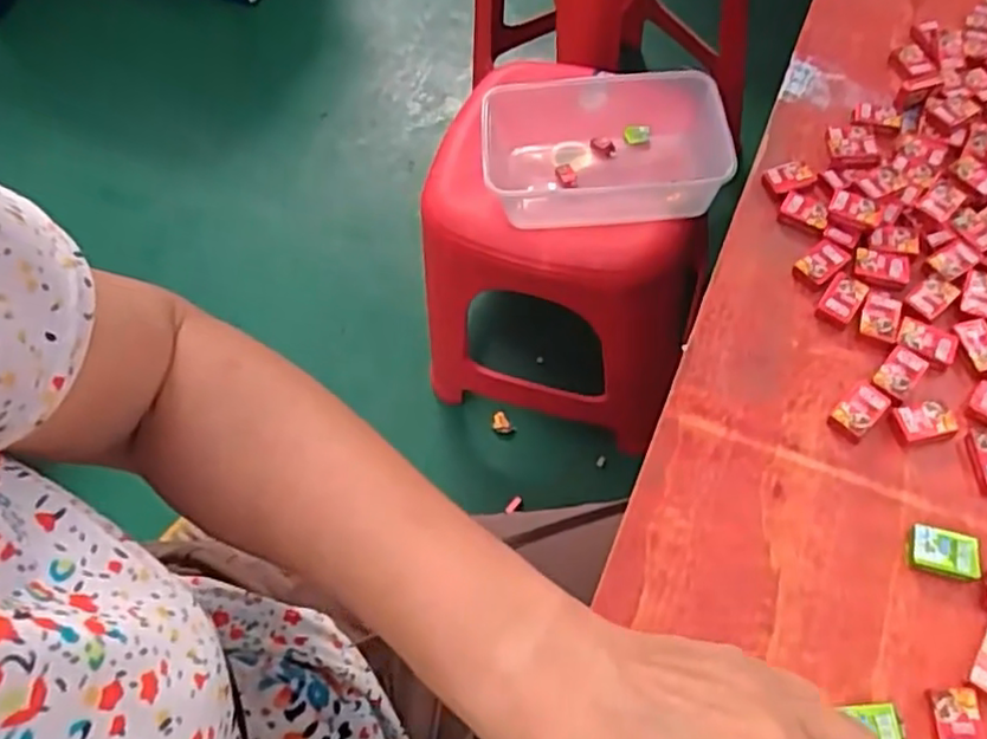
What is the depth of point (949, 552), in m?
0.31
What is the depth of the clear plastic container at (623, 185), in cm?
80.2
